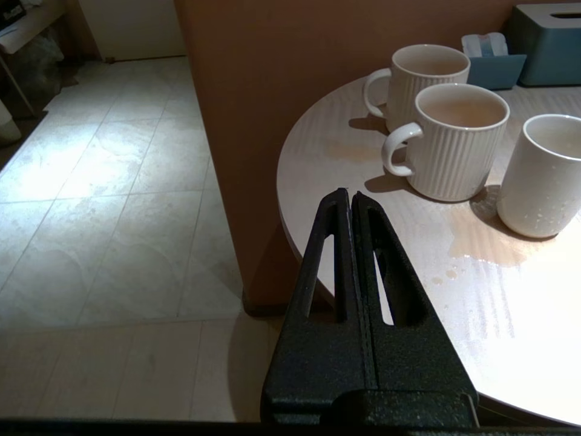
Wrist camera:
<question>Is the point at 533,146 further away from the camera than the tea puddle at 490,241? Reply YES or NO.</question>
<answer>NO</answer>
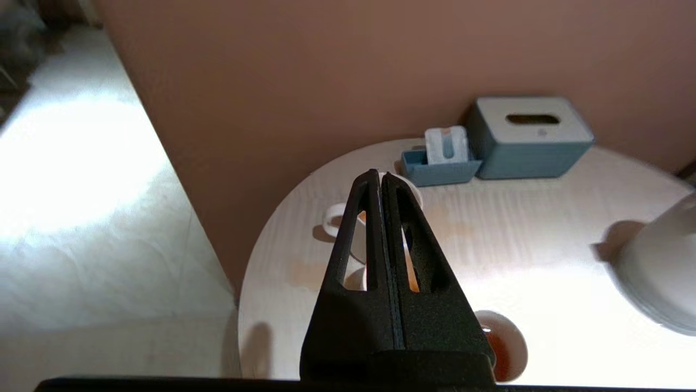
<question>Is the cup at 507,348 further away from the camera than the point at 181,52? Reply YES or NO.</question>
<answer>NO</answer>
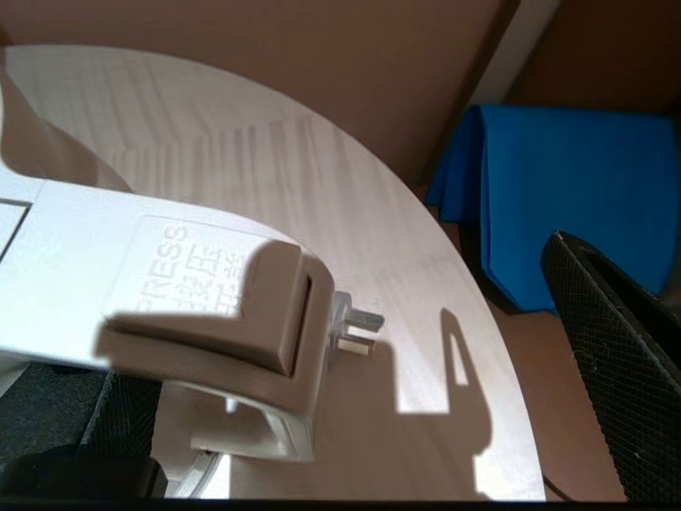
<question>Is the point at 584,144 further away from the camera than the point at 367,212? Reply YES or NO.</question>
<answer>YES</answer>
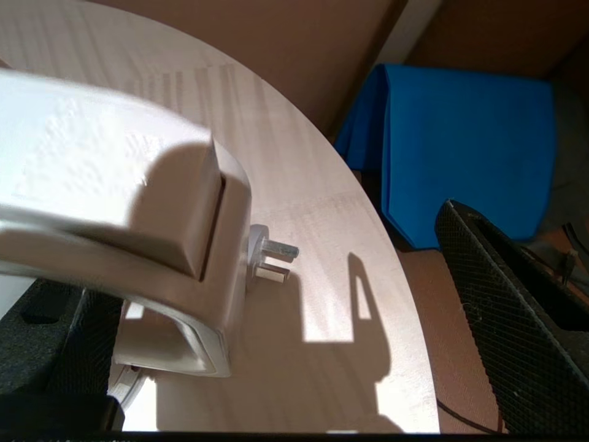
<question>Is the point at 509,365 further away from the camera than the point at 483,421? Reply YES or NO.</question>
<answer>NO</answer>
